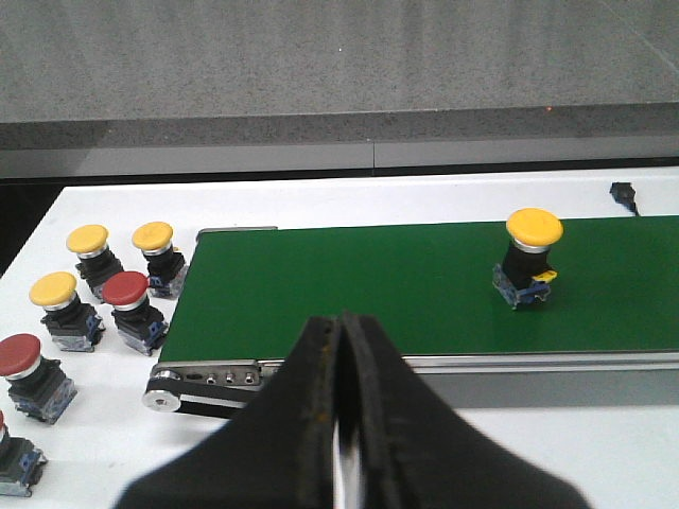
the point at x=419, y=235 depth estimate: 48 cm
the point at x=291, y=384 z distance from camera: 8 cm
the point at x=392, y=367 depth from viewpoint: 9 cm
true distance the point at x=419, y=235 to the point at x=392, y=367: 40 cm
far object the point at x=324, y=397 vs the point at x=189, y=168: the point at x=189, y=168
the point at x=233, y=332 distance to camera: 41 cm
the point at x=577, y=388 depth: 44 cm
